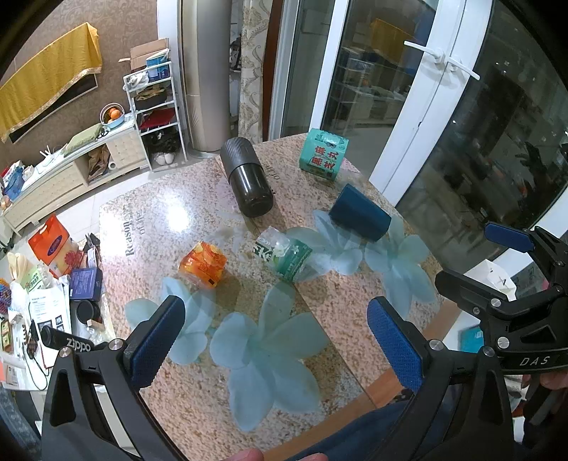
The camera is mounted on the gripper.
In camera coordinates, the teal packet at (324,149) has a depth of 44 cm.
The estimated distance from the black cylinder at (241,164) to the teal packet at (324,149) is 18 cm.
The estimated width of the black cylinder at (241,164) is 7 cm.
The camera sees the black cylinder at (241,164) at a depth of 40 cm.
